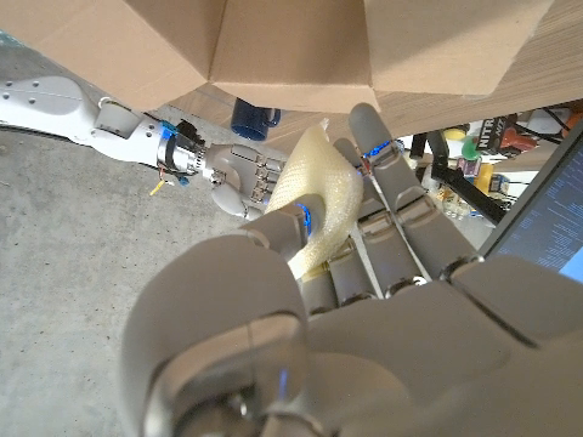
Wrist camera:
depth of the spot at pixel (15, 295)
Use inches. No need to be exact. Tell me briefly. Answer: From the lens, the spot at pixel (15, 295) is about 30 inches away.
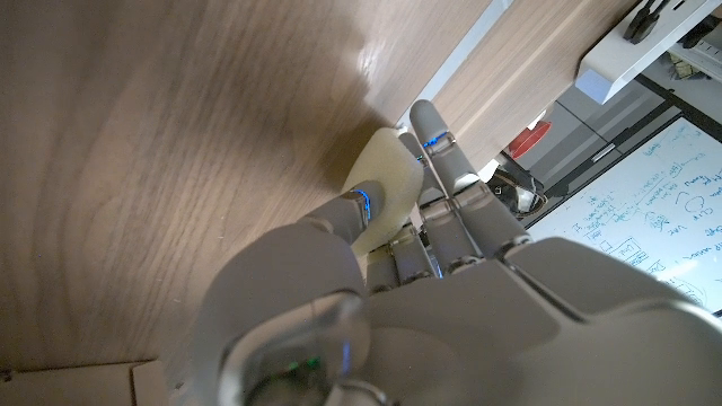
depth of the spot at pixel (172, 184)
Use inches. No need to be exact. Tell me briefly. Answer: From the lens, the spot at pixel (172, 184) is about 5 inches away.
